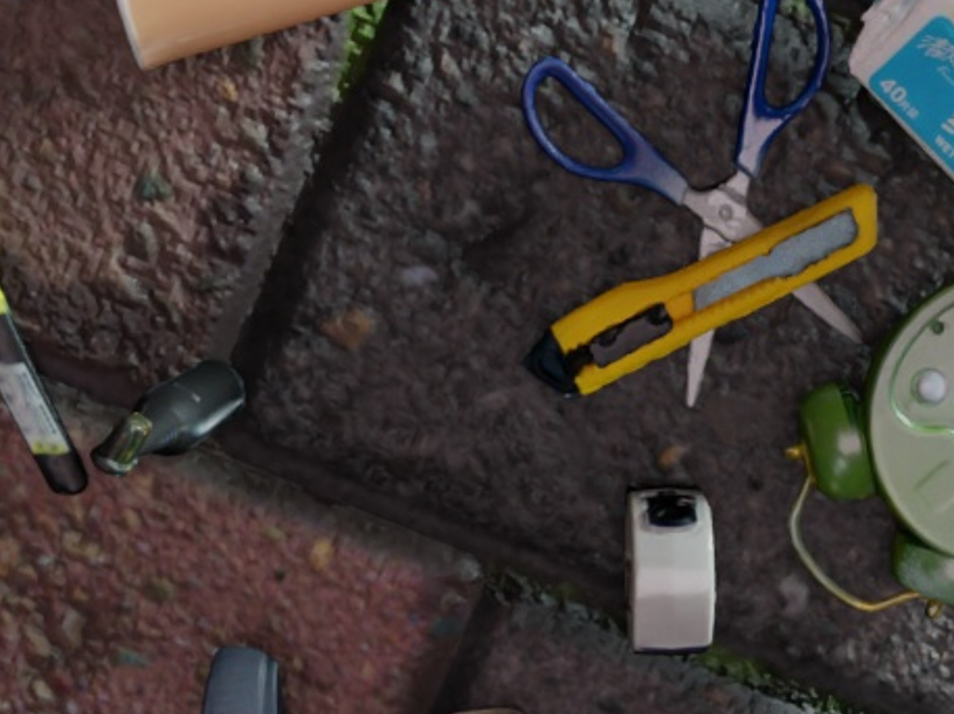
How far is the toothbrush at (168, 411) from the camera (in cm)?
64.8
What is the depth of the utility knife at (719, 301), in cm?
74.7
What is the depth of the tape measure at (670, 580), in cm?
75.0
